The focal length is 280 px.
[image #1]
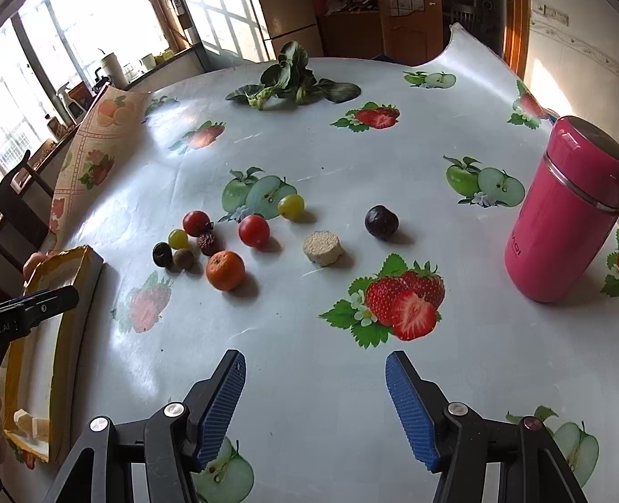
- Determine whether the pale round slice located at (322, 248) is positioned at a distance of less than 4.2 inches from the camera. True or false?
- False.
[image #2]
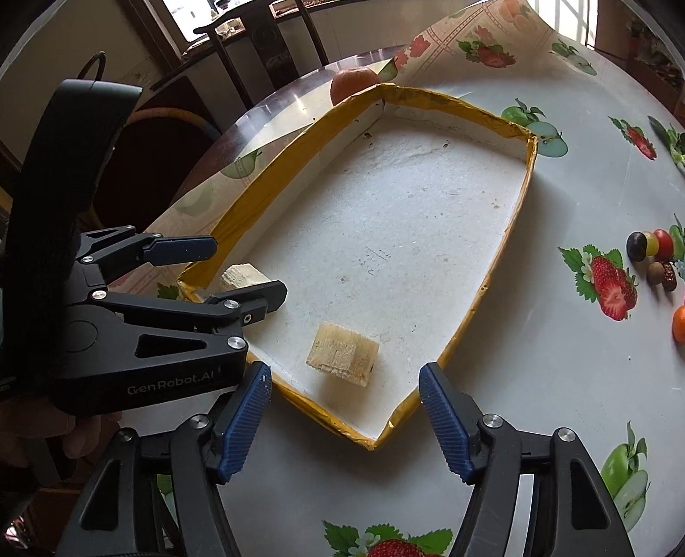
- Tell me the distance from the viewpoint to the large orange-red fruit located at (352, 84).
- 10.5 inches.
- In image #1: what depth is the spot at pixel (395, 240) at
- 9.1 inches.
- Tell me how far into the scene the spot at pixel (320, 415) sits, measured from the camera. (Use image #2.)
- 5.0 inches.
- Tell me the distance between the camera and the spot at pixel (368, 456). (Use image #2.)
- 5.6 inches.
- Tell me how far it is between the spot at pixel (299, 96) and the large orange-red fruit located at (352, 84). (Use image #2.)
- 9.7 inches.
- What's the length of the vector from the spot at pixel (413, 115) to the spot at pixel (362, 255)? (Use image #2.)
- 7.4 inches.
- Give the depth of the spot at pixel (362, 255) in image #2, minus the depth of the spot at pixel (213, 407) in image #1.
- 5.3 inches.
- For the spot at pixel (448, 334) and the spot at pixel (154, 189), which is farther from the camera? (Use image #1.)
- The spot at pixel (154, 189).
